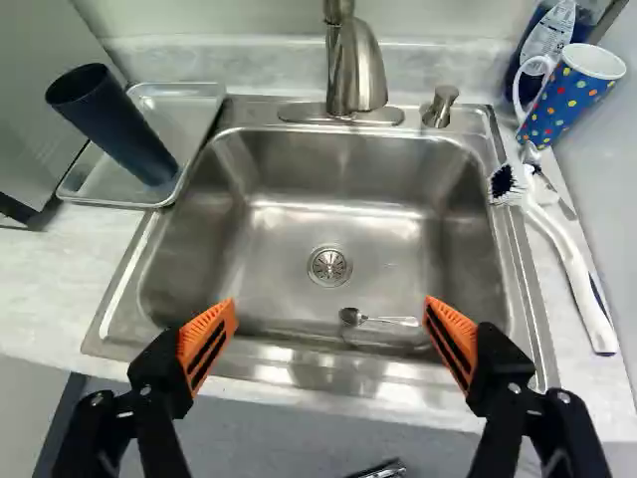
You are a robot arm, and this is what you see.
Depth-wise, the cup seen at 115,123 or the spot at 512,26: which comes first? cup seen at 115,123
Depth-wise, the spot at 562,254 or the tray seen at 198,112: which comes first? spot at 562,254
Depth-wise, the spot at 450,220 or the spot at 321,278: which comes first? spot at 450,220
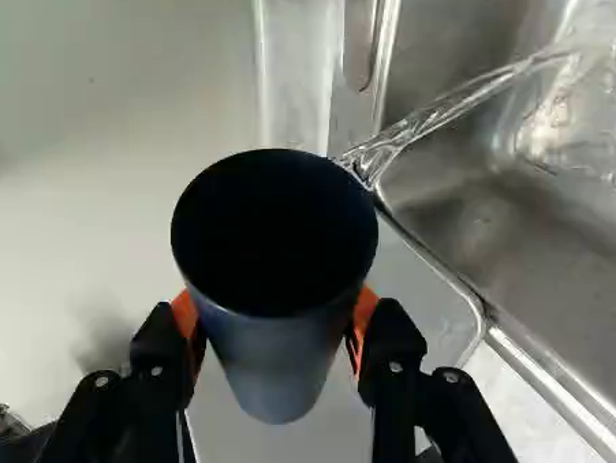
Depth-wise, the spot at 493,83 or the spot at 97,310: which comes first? spot at 493,83
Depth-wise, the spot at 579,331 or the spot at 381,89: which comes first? spot at 579,331
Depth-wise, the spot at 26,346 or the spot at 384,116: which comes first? spot at 384,116
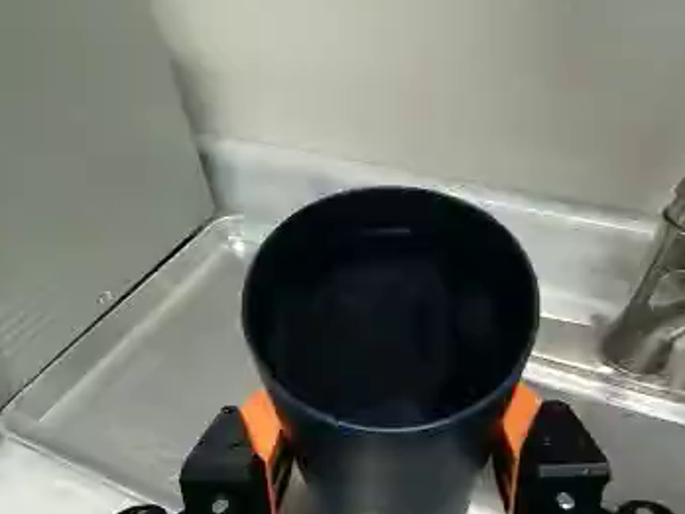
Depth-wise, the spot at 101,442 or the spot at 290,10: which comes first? spot at 101,442
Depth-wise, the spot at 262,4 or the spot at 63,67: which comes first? spot at 63,67
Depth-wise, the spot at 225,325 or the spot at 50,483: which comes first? spot at 50,483
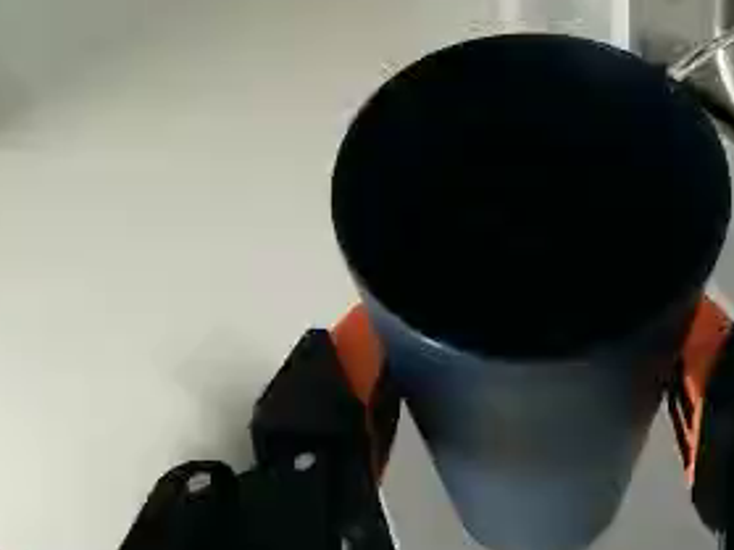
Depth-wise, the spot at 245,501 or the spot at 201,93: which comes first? spot at 245,501
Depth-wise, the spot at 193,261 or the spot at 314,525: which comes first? spot at 314,525
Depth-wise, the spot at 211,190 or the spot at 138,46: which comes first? spot at 138,46
